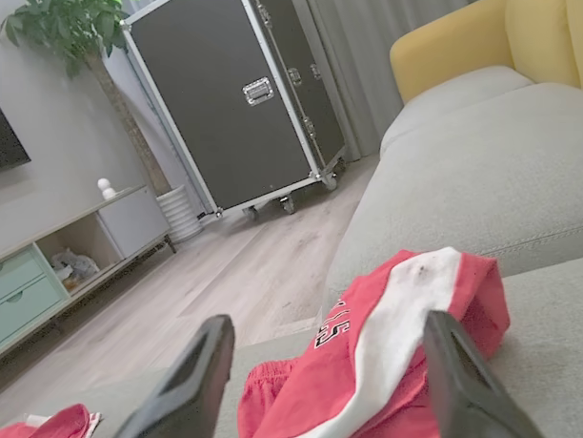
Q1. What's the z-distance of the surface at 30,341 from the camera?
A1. 2.56 m

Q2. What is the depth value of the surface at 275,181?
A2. 2.75 m

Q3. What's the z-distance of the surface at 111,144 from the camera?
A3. 3.45 m

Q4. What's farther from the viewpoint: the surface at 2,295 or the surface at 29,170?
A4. The surface at 29,170

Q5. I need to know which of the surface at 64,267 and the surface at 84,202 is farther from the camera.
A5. The surface at 84,202

